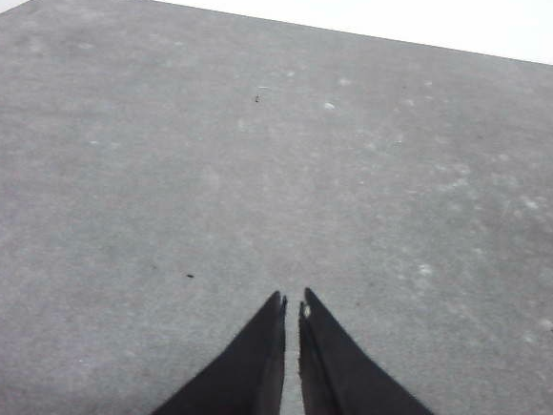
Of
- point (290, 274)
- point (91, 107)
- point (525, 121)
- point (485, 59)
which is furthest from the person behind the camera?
point (485, 59)

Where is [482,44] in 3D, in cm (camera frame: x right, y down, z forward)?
(32.6, -25.8, 67.3)

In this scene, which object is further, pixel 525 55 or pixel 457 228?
pixel 525 55

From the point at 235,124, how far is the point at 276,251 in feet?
0.56

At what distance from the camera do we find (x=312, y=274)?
0.27 metres

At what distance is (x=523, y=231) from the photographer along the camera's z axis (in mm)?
333

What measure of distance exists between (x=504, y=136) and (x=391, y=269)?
26.9 centimetres

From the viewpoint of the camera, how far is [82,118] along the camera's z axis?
385 mm

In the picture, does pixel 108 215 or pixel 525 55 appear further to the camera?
pixel 525 55

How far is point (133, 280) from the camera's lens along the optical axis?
25.4 cm

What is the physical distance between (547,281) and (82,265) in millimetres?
301

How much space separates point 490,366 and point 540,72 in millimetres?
576

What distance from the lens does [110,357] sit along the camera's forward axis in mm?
216

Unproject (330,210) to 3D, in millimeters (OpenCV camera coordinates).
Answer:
(41, 2, 326)

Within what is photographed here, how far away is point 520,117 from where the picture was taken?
0.50 metres

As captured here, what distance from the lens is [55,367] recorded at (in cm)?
20.9

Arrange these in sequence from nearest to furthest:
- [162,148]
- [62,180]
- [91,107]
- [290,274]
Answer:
[290,274] → [62,180] → [162,148] → [91,107]

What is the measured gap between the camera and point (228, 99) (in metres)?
0.45

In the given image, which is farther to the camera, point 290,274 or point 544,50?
point 544,50

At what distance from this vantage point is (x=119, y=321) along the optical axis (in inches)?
9.15

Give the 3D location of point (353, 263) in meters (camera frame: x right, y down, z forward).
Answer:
(0.051, 0.037, 0.284)

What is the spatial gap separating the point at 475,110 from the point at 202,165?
0.34m

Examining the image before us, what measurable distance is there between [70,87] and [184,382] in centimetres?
33.1
